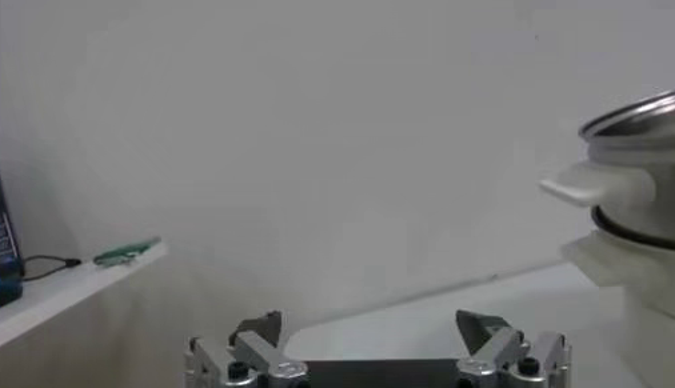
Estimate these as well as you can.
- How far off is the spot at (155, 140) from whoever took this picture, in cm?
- About 73.2 centimetres.
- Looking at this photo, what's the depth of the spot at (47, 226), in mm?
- That's 794 millimetres.
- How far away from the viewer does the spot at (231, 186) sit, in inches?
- About 28.3 inches from the camera.
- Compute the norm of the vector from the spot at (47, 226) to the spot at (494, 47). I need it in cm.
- Straight line: 80.8 centimetres.
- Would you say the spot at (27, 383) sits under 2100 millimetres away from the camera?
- yes
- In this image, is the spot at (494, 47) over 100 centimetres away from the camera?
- no
